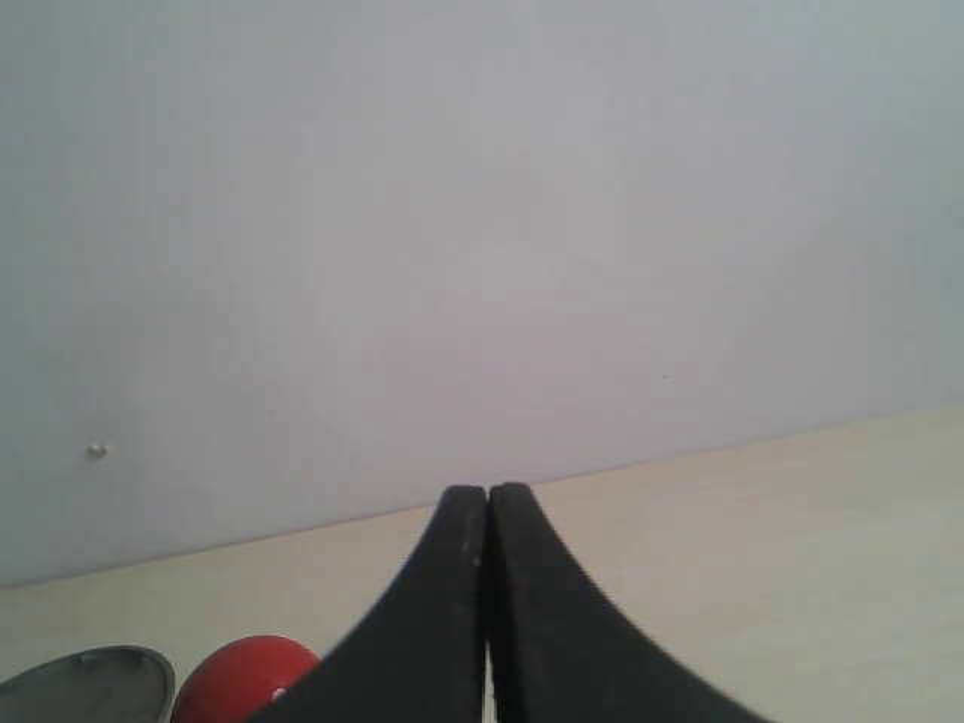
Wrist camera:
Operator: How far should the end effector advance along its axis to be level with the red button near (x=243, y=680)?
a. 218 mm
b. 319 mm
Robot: a
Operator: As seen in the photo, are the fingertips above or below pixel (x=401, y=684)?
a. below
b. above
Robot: b
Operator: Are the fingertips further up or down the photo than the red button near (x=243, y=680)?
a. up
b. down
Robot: a
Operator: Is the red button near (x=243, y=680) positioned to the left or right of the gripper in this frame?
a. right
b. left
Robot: b
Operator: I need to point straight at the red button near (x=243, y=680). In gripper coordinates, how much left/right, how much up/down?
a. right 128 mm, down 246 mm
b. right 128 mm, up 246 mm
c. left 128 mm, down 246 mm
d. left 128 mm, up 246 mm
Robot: c
